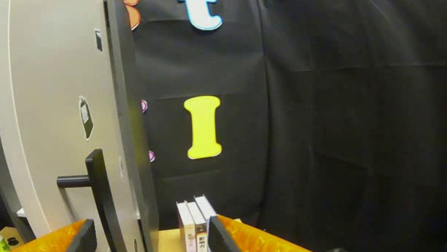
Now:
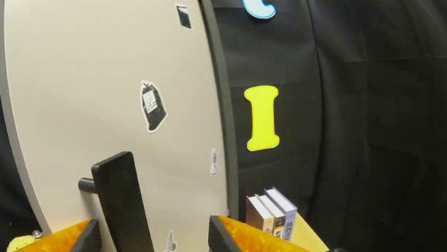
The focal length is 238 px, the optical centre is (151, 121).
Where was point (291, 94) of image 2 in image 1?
[234, 104]
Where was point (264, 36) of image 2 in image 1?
[208, 48]
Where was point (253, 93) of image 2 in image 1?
[193, 103]
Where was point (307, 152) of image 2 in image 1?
[254, 160]
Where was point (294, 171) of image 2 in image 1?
[240, 178]
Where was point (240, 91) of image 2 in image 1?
[179, 102]
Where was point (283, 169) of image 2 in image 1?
[228, 176]
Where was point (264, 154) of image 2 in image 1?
[207, 162]
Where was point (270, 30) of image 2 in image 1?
[214, 42]
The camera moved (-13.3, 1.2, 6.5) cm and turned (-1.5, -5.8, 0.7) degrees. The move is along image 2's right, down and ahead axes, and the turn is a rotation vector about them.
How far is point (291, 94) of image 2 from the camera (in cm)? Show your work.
In image 1: (234, 104)
Lens distortion: too large to triangulate
Depth by eye ≈ 86.0 cm
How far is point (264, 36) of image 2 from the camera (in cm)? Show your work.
In image 1: (208, 48)
Lens distortion: too large to triangulate
Depth by eye ≈ 84.2 cm
